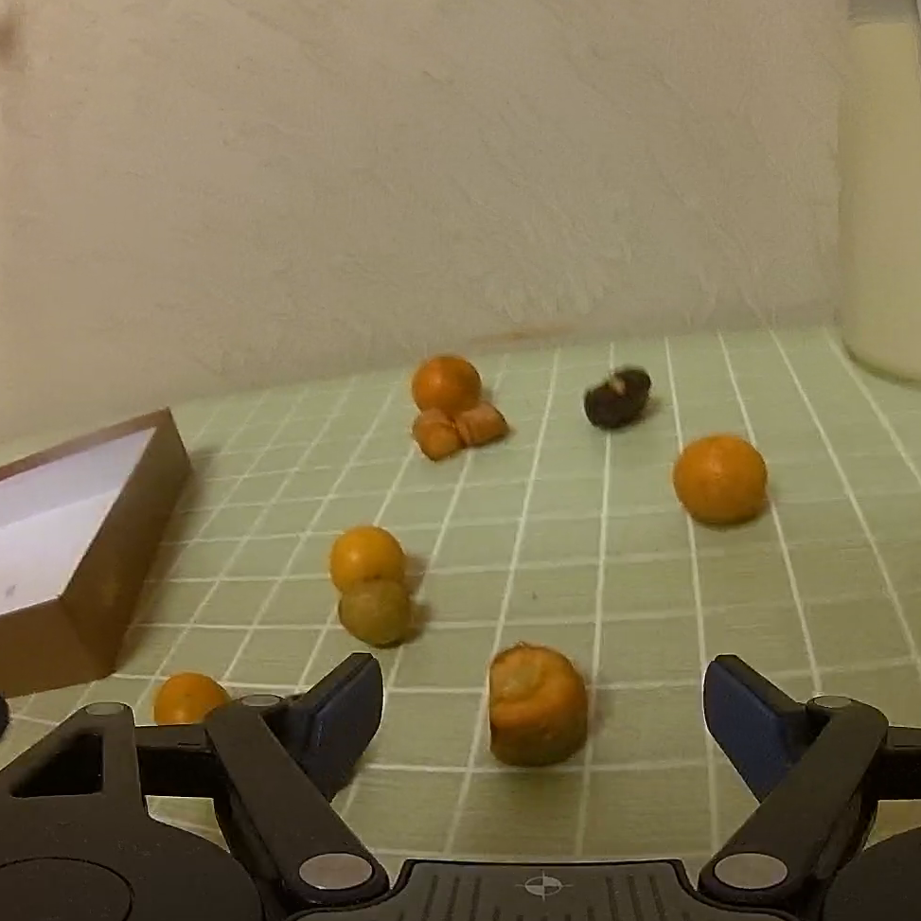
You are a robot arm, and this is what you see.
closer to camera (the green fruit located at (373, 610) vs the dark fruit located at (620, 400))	the green fruit
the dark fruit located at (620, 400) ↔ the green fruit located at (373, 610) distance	7.1 inches
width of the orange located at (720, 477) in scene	1.6 inches
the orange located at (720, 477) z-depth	11.2 inches
